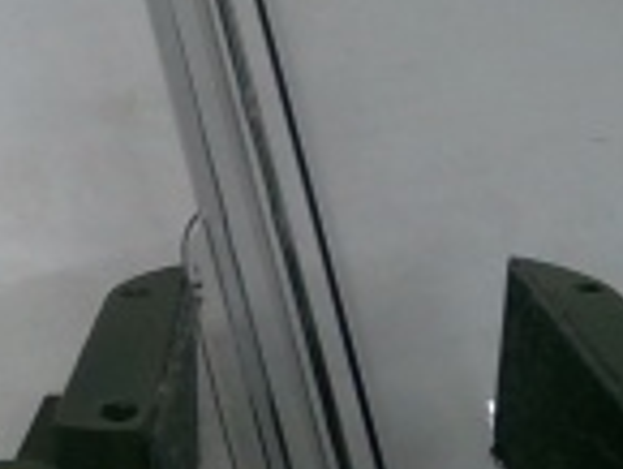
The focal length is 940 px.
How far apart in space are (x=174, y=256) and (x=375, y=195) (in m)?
0.03

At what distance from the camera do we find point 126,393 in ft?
0.24

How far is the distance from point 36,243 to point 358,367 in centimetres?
4.3

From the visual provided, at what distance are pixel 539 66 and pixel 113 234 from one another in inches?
2.89

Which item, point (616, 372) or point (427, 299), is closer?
point (616, 372)

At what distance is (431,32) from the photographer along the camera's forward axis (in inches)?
5.86

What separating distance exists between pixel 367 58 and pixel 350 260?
3.4 cm

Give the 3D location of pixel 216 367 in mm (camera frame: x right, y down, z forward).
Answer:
(-11, 15, 106)

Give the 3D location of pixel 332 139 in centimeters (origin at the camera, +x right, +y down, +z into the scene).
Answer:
(0.3, -1.3, 13.5)

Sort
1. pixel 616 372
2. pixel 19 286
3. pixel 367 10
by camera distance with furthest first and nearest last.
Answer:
pixel 367 10 → pixel 19 286 → pixel 616 372

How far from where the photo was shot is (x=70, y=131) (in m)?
0.12

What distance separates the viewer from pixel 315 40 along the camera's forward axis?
5.60 inches

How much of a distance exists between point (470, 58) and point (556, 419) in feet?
0.26

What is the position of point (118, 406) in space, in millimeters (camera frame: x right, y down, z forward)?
(-15, 13, 70)

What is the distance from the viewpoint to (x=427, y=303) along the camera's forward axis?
12.6cm

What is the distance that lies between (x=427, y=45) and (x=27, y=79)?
0.06m

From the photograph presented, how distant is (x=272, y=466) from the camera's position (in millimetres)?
96

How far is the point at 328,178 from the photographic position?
0.13m

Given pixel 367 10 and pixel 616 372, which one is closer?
pixel 616 372

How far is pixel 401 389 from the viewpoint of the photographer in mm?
111

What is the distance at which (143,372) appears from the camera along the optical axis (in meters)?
0.07

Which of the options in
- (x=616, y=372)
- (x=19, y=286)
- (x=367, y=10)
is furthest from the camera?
(x=367, y=10)
